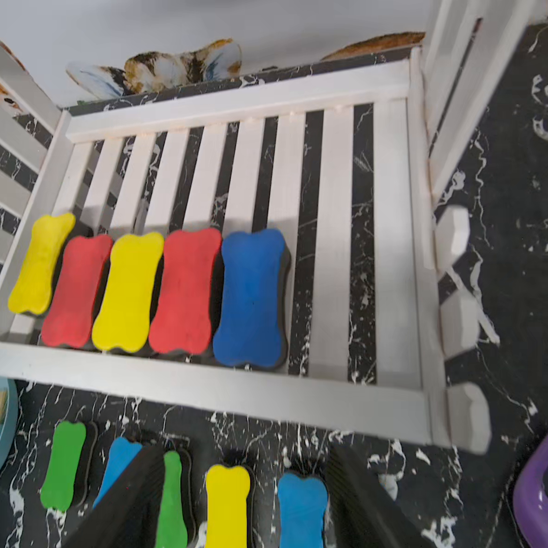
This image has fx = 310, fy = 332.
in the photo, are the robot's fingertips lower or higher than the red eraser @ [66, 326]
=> lower
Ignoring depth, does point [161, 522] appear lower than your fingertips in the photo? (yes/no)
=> yes
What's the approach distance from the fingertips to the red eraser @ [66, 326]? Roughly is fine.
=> 10 centimeters
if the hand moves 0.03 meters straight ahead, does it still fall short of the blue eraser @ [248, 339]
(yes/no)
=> yes
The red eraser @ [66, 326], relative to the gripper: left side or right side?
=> left
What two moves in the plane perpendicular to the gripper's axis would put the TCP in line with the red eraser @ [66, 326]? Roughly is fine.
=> 11 centimeters to the left, then 2 centimeters down
